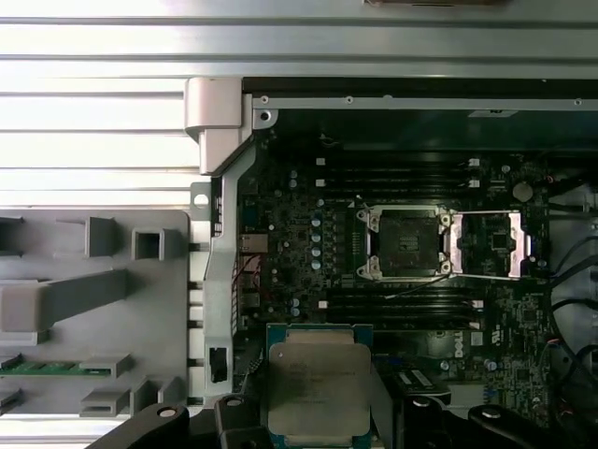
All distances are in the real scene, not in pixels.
The distance from the point at <543, 197> to the point at <462, 178> is 87mm.
Measured from the camera, the point at <475, 369> is 363mm away.
Measured from the camera, the point at <462, 178> is 362mm away.
For the point at <436, 414> versus the point at <27, 64>, closer to the camera is the point at <436, 414>.
